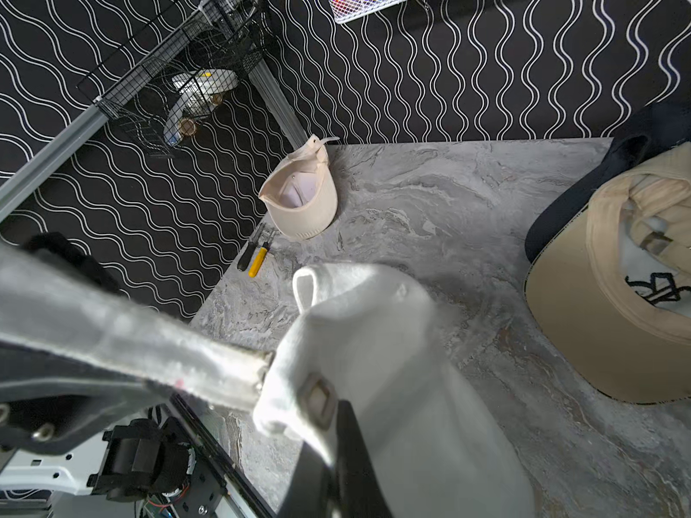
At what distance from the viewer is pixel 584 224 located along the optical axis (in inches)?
12.91

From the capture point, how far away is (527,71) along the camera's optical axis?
0.493 metres

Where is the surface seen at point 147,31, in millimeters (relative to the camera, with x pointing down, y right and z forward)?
(-430, -402, 564)

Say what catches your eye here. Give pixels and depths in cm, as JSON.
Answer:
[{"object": "metal buckle", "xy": [317, 400], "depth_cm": 8.9}]

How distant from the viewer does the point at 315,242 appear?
2.171ft

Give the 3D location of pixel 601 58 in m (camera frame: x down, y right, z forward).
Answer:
(-0.278, 0.381, 0.438)

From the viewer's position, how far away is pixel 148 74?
55.7cm

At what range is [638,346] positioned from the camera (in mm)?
303

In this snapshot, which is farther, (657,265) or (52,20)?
(52,20)

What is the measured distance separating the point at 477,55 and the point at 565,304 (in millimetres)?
418

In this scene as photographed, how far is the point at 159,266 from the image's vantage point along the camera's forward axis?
2.178ft

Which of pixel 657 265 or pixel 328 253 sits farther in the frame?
pixel 328 253

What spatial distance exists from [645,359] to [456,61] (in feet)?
1.649

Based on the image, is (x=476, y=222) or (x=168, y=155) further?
(x=168, y=155)

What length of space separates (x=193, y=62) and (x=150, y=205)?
12.45 inches

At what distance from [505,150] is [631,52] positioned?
0.639 feet

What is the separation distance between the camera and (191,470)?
1.543 feet

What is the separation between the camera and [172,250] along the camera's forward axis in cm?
68.2
